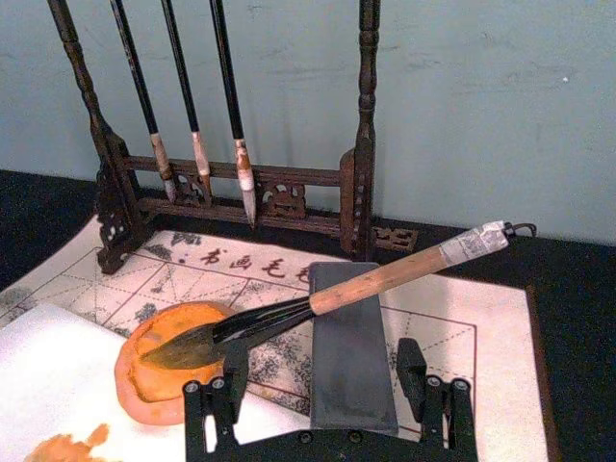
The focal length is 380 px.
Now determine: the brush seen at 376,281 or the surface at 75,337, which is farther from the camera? the surface at 75,337
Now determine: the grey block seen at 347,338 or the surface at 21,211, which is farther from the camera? the surface at 21,211
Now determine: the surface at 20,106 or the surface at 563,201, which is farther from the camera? the surface at 20,106
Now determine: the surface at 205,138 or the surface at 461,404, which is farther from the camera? the surface at 205,138
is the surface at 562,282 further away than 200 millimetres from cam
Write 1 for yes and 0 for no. 1
